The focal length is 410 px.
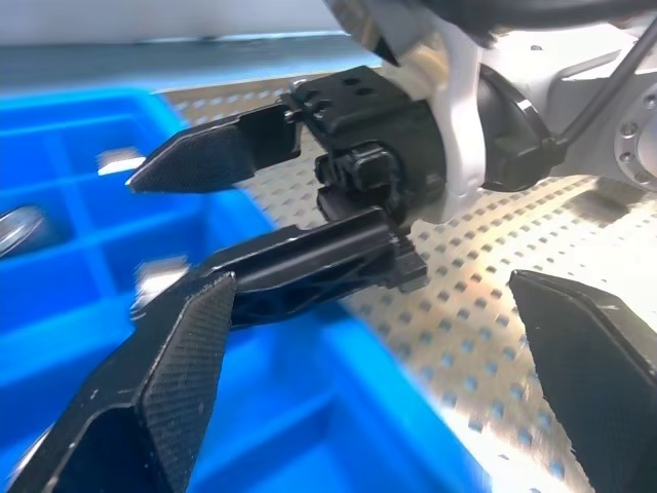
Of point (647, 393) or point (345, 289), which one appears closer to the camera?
point (647, 393)

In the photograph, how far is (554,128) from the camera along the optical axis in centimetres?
15.4

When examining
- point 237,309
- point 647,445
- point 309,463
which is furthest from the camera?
point 309,463

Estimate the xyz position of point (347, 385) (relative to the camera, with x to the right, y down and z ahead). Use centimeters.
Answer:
(0.6, 4.2, 12.4)

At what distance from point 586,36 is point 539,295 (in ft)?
0.405

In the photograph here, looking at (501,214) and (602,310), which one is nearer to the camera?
(602,310)

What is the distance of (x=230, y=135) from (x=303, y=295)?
3.25 inches

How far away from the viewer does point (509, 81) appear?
0.144 m

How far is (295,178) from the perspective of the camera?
1.006 ft

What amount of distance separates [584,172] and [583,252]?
0.136 meters

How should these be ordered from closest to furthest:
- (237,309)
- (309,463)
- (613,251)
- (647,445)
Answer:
1. (647,445)
2. (237,309)
3. (309,463)
4. (613,251)

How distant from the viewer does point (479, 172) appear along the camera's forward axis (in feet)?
0.437

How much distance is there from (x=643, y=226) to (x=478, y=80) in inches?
10.22

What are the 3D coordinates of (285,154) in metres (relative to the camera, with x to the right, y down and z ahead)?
(-0.019, -0.042, 0.176)

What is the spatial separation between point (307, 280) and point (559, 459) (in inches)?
5.18

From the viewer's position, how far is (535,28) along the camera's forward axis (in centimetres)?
10.6

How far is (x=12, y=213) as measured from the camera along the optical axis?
0.607 ft

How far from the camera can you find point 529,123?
137 millimetres

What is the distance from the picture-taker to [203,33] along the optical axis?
53.1cm

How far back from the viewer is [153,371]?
6.4 cm

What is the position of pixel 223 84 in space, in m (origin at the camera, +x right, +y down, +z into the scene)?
(-0.091, -0.143, 0.342)

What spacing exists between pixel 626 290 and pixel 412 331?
6.01 inches

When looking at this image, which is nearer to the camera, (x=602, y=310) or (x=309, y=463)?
(x=602, y=310)
